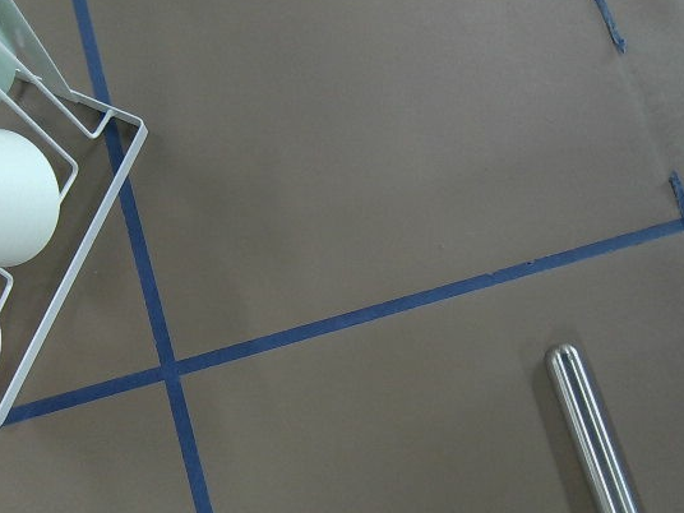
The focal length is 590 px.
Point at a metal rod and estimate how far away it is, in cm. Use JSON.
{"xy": [601, 461], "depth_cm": 40.6}
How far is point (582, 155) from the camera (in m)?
0.457
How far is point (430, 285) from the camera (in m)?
0.425
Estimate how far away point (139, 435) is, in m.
0.387
